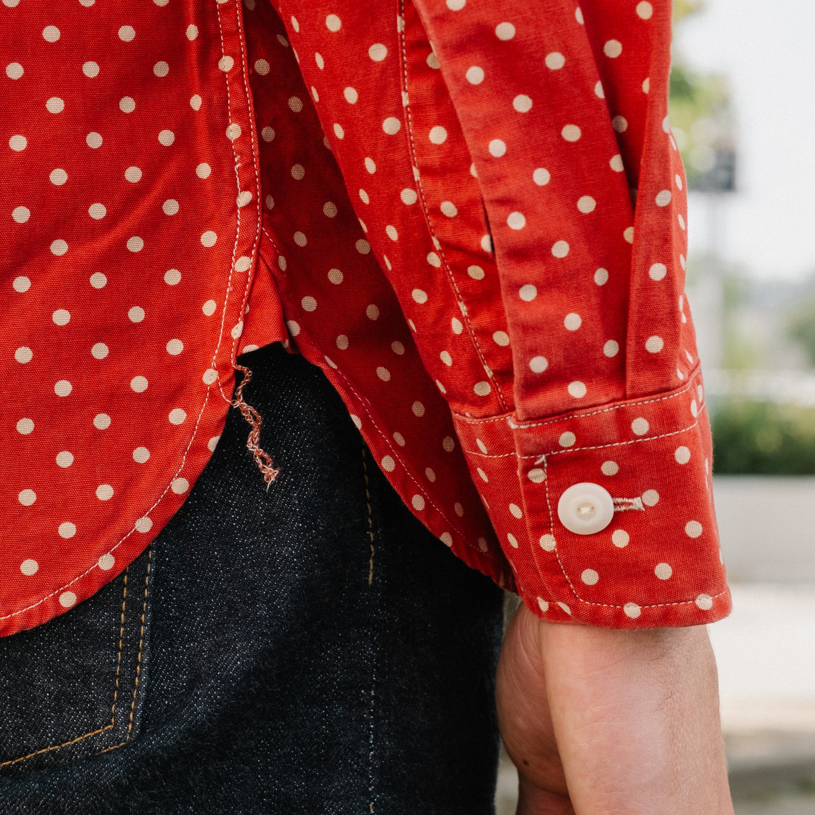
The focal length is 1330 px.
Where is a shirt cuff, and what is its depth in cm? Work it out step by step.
Pixel: (640, 520)
Edges: (456, 415), (728, 591)
Apparent size = sqrt((728 - 456)^2 + (591 - 415)^2) = 324 px
True size ≈ 11.6 cm
Distance from the camera = focal length * true size / apparent size = 1330 * 11.6 / 324 = 47.6 cm
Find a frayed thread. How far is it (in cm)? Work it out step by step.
Pixel: (255, 427)
Edges: (236, 363), (270, 486)
Apparent size = sqrt((270 - 236)^2 + (486 - 363)^2) = 128 px
True size ≈ 4.9 cm
Distance from the camera = focal length * true size / apparent size = 1330 * 4.9 / 128 = 50.9 cm
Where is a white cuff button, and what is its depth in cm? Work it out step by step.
Pixel: (585, 509)
Edges: (558, 511), (613, 506)
Apparent size = sqrt((613 - 558)^2 + (511 - 506)^2) = 55 px
True size ≈ 2.0 cm
Distance from the camera = focal length * true size / apparent size = 1330 * 2.0 / 55 = 48.4 cm
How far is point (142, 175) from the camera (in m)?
0.512
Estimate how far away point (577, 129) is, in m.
0.466
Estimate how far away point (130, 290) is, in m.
0.513
